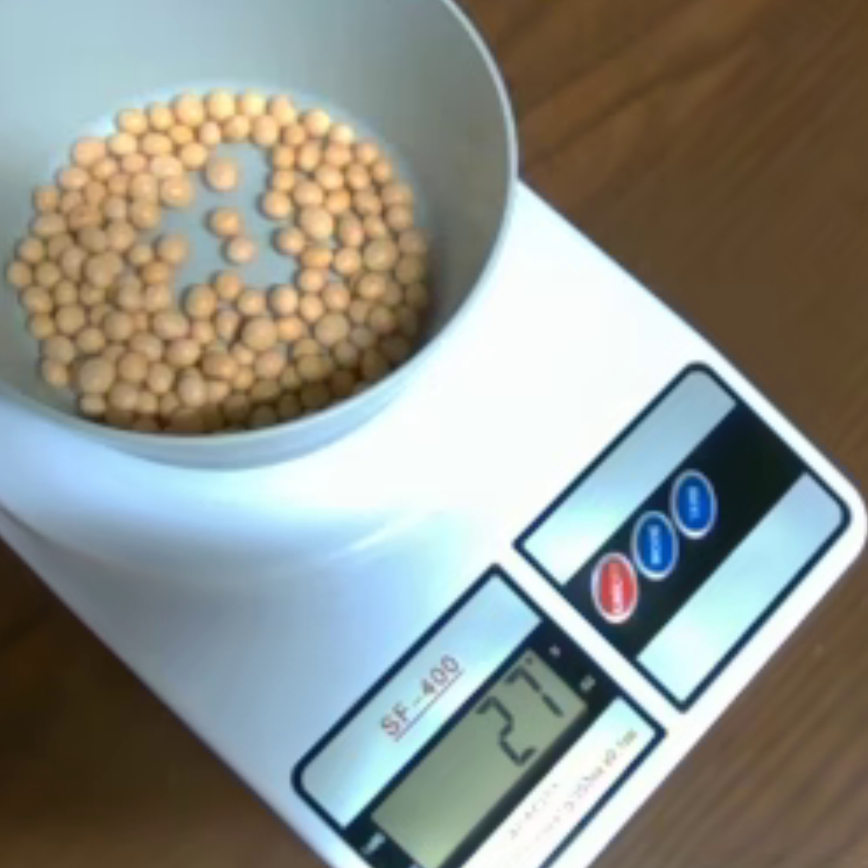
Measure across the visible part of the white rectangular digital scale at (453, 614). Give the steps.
Physical size ≈ 15.2 cm
Opposite edges: (155, 692), (591, 242)
Apparent size = √((591 - 155)² + (692 - 242)²) = 627 px
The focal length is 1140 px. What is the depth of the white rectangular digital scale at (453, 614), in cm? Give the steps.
Distance from the camera = focal length · physical size / apparent size = 1140 · 15.2 / 627 = 27.6 cm
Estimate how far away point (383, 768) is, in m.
0.25
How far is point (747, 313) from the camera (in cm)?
30.9
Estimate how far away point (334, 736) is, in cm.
24.8
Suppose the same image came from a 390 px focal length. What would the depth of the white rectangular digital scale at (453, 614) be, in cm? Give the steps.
Distance from the camera = focal length · physical size / apparent size = 390 · 15.2 / 627 = 9.5 cm
